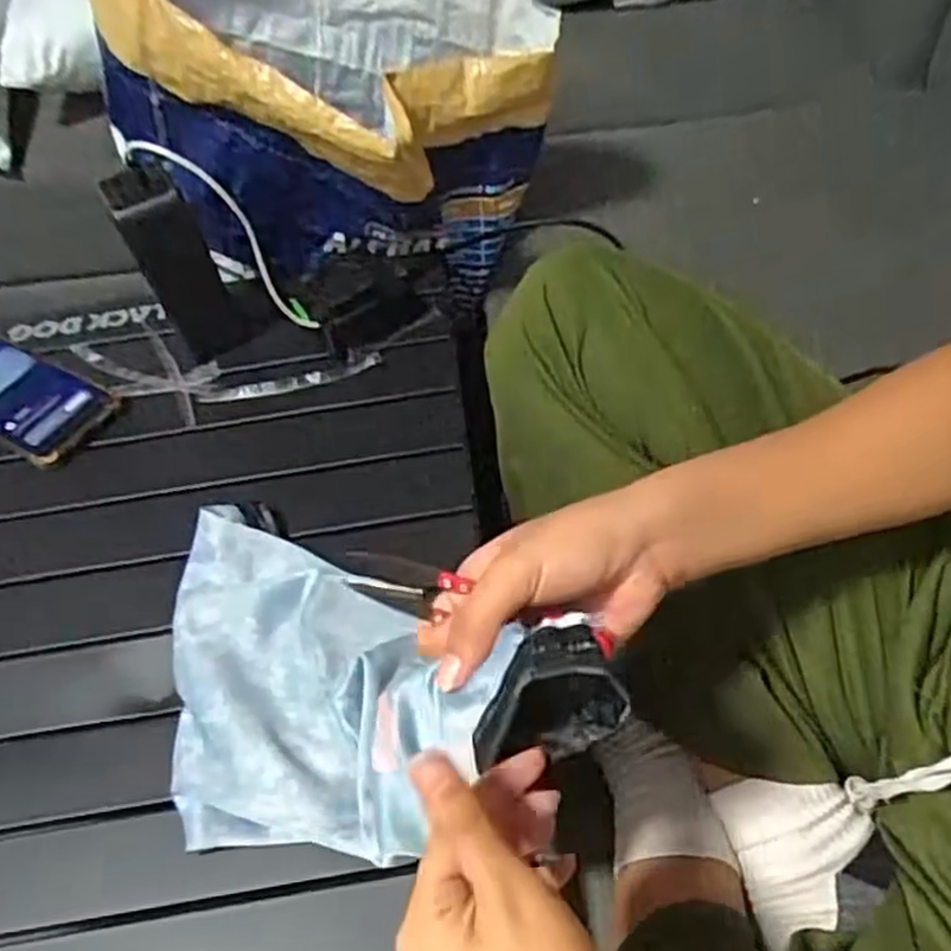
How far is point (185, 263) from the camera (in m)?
0.592
